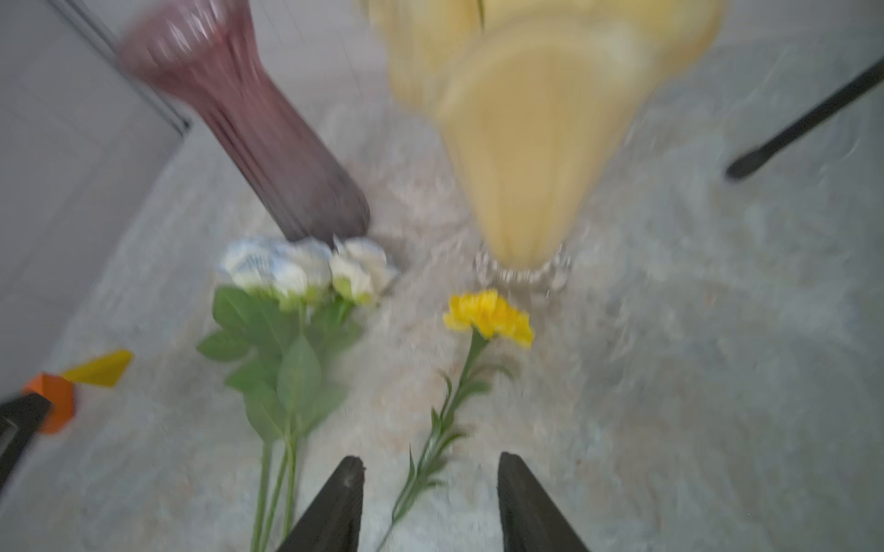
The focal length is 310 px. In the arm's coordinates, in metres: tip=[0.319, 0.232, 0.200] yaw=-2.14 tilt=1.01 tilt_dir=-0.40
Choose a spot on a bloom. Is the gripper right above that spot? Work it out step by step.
Bloom: pixel (483, 311)
Going straight down, the gripper lands at: (492, 472)
Error right in the image ≈ 0.005 m, after correcting for the viewing angle (in raw pixels, the point is left of the landing spot)
Error up in the image ≈ 0.117 m
Image right, in the arm's axes = (cos(yaw), sin(yaw)) = (cos(-2.14), sin(-2.14)) = (-0.539, -0.842)
Image up, in the arm's axes = (-sin(yaw), cos(yaw)) = (0.842, -0.539)
Move = error right × image right + error up × image up = 0.005 × (-0.539, -0.842) + 0.117 × (0.842, -0.539) = (0.096, -0.067) m
Goal = tip + move = (0.319, 0.232) + (0.096, -0.067) = (0.415, 0.165) m
Length of the move = √(0.096² + (-0.067)²) = 0.117 m
Lined up (within 0.02 m)? 0.117 ≥ 0.02, so no
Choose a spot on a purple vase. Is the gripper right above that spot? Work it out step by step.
Purple vase: pixel (189, 50)
Going straight down, the gripper lands at: (492, 472)
Error right in the image ≈ -0.169 m
Error up in the image ≈ 0.236 m
Image right, in the arm's axes = (cos(yaw), sin(yaw)) = (cos(-2.14), sin(-2.14)) = (-0.539, -0.842)
Image up, in the arm's axes = (-sin(yaw), cos(yaw)) = (0.842, -0.539)
Move = error right × image right + error up × image up = -0.169 × (-0.539, -0.842) + 0.236 × (0.842, -0.539) = (0.290, 0.015) m
Goal = tip + move = (0.319, 0.232) + (0.290, 0.015) = (0.609, 0.247) m
Length of the move = √(0.290² + 0.015²) = 0.290 m
Lined up (within 0.02 m)? 0.290 ≥ 0.02, so no
